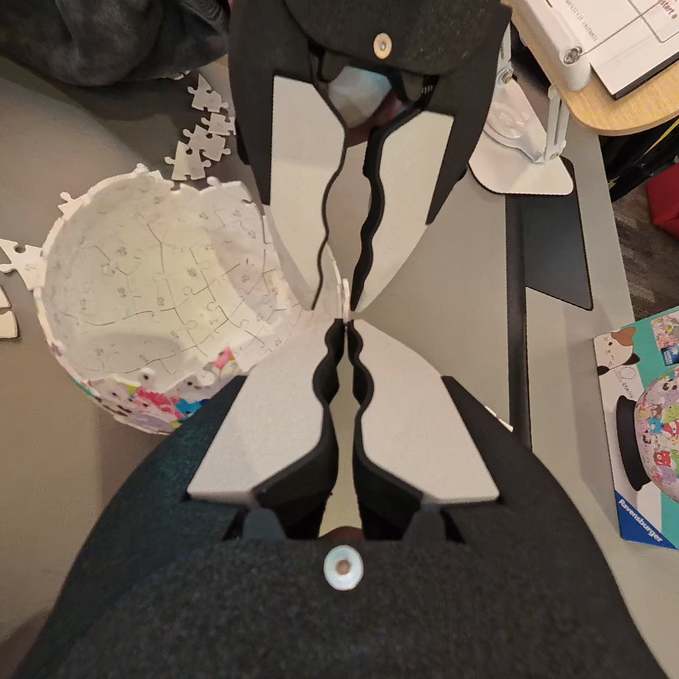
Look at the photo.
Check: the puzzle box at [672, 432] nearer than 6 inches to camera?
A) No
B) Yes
A
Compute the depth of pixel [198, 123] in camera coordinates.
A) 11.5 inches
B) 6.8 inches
A
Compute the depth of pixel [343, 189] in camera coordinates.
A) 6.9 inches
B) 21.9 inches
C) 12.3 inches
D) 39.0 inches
C
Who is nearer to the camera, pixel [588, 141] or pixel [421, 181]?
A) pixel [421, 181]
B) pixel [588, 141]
A
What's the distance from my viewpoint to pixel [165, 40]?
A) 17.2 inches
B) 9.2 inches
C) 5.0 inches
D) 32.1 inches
B
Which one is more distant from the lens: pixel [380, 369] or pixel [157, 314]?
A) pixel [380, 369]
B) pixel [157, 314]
B
